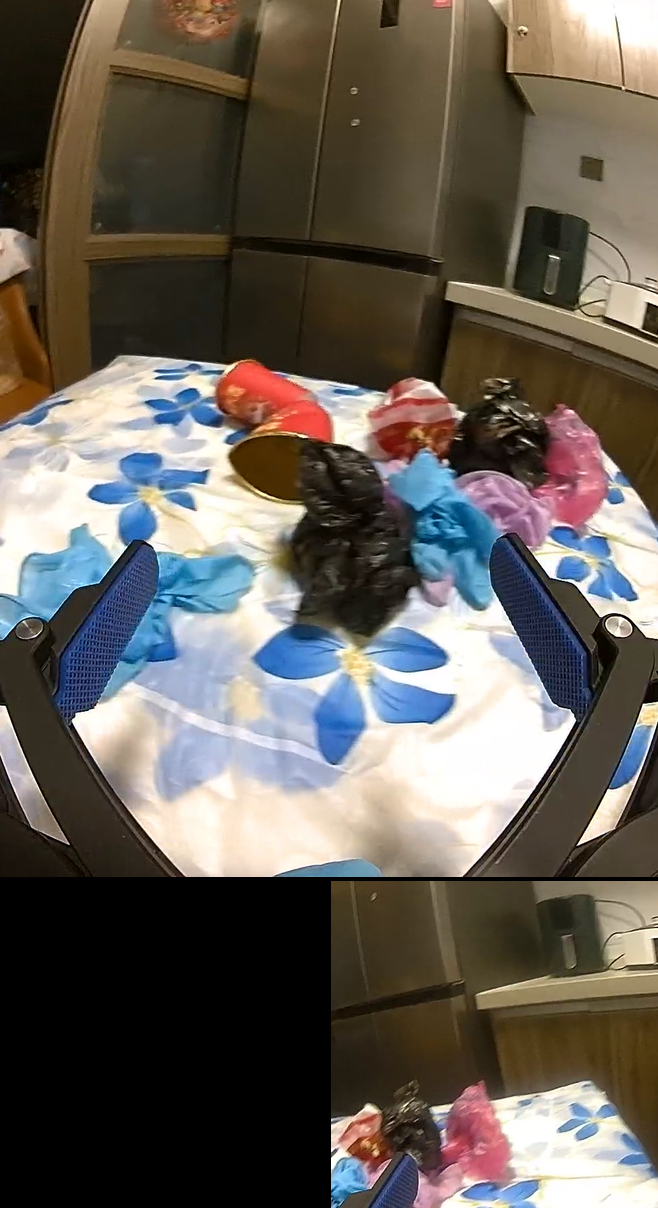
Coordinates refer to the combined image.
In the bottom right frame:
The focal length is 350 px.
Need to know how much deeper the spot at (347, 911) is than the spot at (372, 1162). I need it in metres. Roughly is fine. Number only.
0.74
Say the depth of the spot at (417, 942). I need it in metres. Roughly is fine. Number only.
1.00
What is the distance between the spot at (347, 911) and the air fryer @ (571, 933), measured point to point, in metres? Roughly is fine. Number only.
0.83
